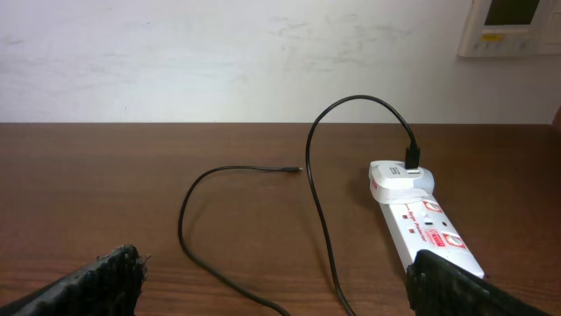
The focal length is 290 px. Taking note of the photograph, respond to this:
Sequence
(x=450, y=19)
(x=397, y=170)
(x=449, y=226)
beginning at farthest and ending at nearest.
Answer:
(x=450, y=19)
(x=397, y=170)
(x=449, y=226)

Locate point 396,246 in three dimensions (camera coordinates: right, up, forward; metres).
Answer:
(0.131, -0.098, 0.312)

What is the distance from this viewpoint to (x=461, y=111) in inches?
23.72

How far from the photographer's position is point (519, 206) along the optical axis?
379 mm

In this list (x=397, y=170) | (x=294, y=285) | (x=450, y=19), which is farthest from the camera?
(x=450, y=19)

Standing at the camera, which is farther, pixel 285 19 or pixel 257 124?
pixel 257 124

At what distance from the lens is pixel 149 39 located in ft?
1.82

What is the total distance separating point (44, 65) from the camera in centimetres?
58.5

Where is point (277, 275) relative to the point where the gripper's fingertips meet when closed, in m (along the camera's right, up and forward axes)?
(0.000, -0.086, 0.197)

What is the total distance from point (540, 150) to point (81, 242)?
0.74m

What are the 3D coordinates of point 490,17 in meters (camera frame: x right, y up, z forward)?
(0.378, 0.249, 0.501)

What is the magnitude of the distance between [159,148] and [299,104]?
0.29 meters

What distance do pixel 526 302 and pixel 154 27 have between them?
2.187 ft

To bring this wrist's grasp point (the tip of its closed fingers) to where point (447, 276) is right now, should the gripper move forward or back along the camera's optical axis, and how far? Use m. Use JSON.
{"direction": "back", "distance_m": 0.019}

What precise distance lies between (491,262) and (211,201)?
337 mm

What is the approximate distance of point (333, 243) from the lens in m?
0.33

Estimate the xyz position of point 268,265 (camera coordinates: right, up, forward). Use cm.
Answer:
(-1.0, -11.5, 30.2)

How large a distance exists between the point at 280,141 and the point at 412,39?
1.041 feet

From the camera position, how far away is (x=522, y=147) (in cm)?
52.1

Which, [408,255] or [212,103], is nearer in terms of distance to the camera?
[408,255]

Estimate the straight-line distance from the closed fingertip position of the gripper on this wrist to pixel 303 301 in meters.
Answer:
0.20

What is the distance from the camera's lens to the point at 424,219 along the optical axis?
1.058 feet

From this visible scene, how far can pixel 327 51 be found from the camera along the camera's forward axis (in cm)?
55.6

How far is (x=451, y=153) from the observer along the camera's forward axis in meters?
0.50

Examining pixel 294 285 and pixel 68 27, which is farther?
pixel 68 27

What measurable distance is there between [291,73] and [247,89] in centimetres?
9.7

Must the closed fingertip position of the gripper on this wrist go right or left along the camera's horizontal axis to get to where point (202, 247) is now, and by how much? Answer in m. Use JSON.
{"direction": "left", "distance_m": 0.086}
